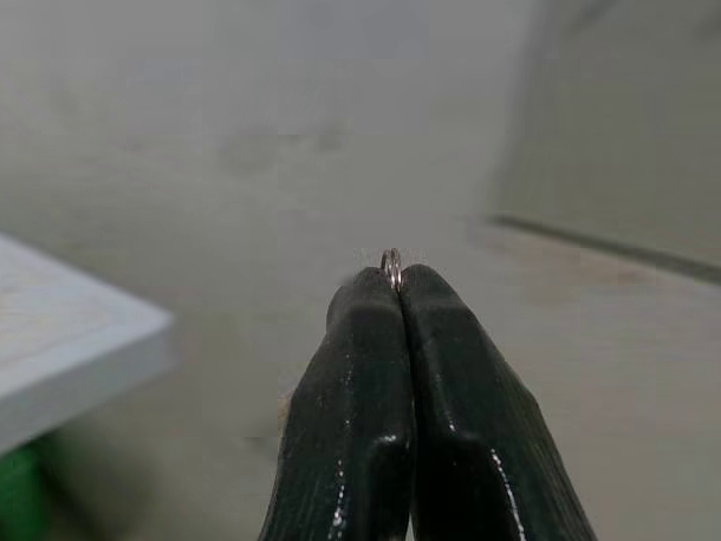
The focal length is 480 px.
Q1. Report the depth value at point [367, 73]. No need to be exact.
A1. Around 351 mm.

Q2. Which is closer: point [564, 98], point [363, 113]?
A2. Point [564, 98].

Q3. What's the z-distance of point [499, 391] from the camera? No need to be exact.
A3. Around 63 mm.

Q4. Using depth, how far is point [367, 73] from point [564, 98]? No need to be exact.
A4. Around 142 mm.

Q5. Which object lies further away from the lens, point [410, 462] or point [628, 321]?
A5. Point [628, 321].

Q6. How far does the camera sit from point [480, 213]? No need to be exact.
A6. Around 329 mm.

